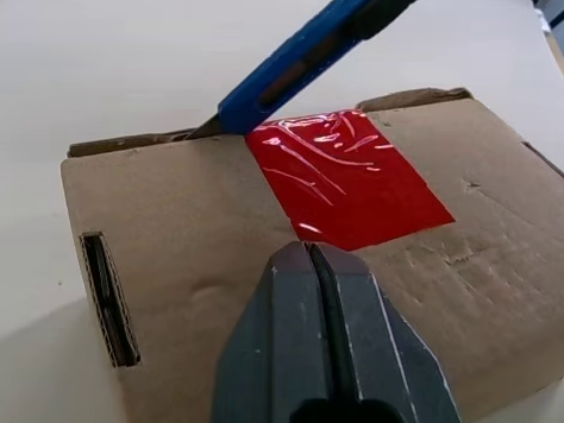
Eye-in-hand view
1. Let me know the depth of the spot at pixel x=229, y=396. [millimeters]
59 millimeters
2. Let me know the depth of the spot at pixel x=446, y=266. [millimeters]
107 millimeters
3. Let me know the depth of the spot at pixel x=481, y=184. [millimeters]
131 millimeters
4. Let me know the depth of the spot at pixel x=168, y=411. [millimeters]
81 millimeters
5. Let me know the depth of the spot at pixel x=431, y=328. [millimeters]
98 millimeters
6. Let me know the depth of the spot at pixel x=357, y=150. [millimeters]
129 millimeters
